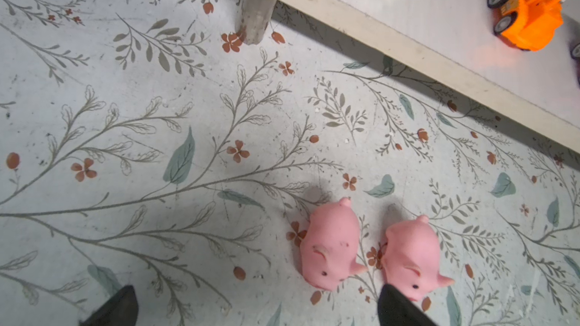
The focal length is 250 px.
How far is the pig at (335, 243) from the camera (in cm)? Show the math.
Real size ≈ 3.4 cm
Edge pixels: (300, 250), (359, 240)
Apparent size = √((359 − 300)² + (250 − 240)²) = 60 px
Distance from the camera = focal length × real size / apparent size = 250 × 3.4 / 60 = 14.2 cm
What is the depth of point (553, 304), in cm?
20.4
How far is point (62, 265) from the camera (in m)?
0.125
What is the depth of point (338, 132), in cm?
19.3
